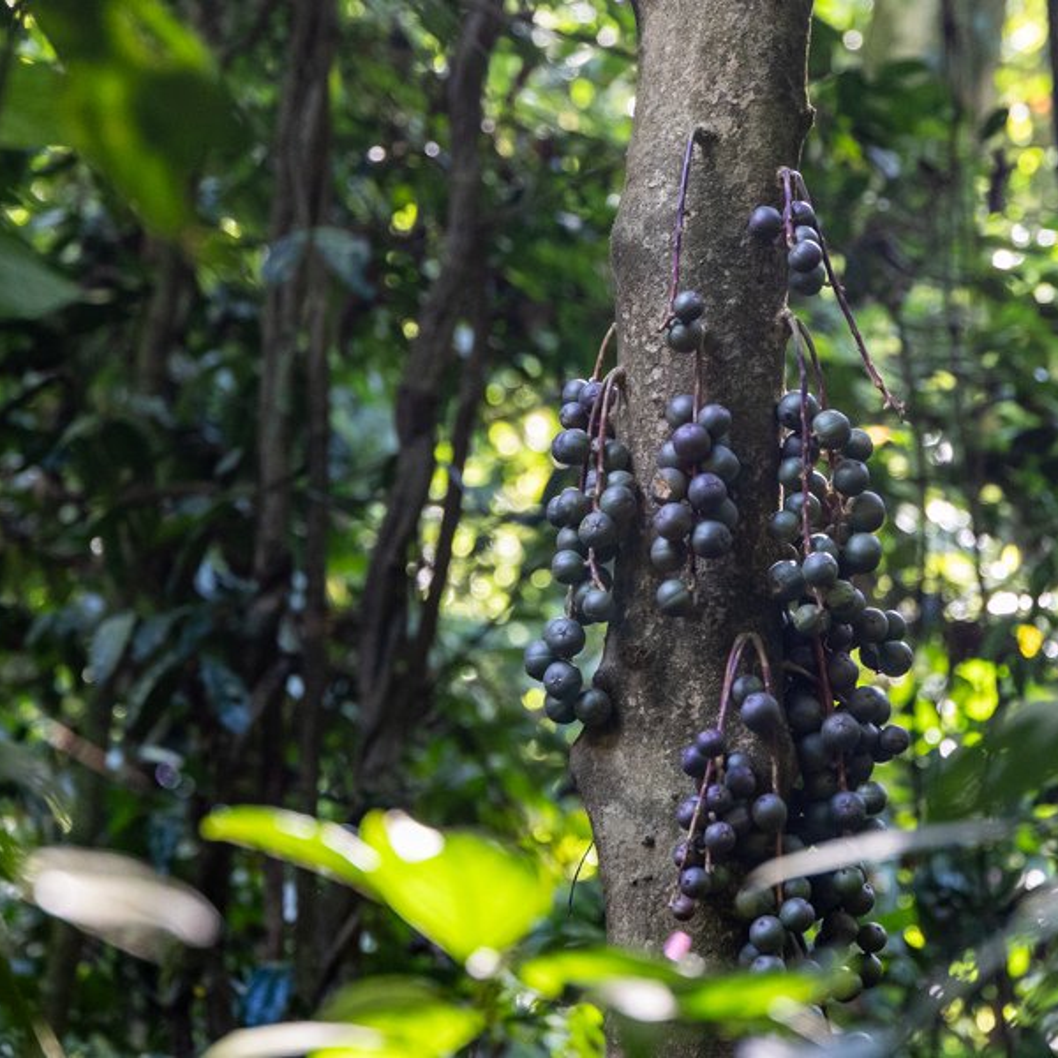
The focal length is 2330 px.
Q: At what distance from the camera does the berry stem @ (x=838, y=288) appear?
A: Estimated at 144 centimetres.
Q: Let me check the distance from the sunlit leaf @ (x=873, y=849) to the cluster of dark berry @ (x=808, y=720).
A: Around 56 centimetres.
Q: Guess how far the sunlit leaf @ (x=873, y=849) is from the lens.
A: Roughly 84 centimetres.
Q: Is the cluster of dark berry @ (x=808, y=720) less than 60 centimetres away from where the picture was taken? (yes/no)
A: no
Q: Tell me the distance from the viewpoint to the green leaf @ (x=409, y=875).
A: Its depth is about 81 centimetres.
